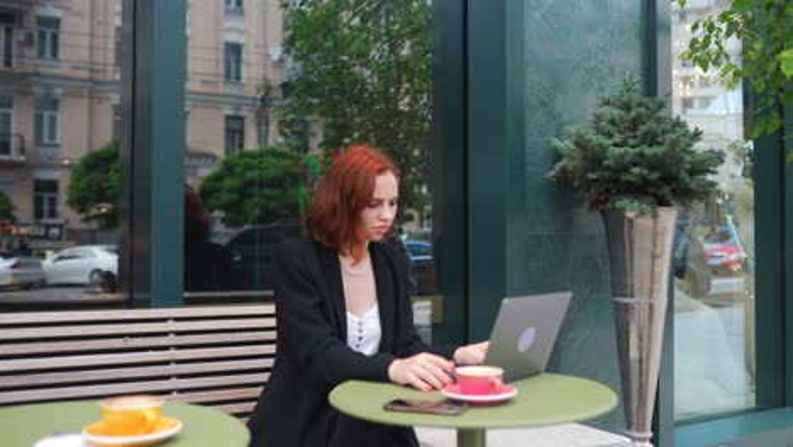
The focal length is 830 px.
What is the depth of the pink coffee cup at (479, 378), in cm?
174.6
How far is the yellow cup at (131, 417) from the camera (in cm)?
143.0
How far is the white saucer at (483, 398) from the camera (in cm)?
172.9
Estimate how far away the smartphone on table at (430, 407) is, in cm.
165.7
